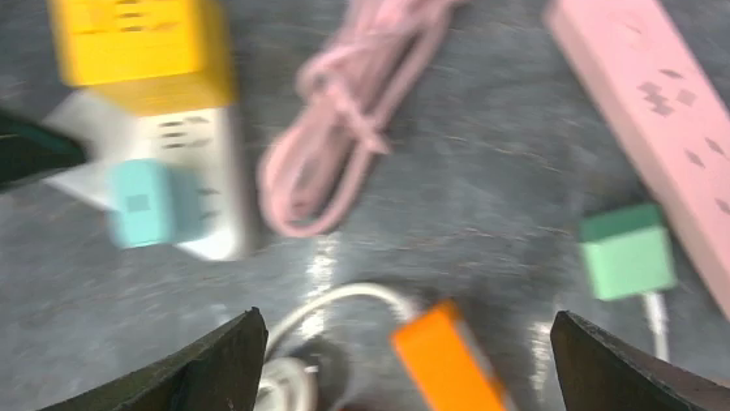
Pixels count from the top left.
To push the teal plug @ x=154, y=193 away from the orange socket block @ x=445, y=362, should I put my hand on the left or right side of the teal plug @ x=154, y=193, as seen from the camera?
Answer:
Right.
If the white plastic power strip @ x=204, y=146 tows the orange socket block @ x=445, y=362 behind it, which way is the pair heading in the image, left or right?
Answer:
Left.
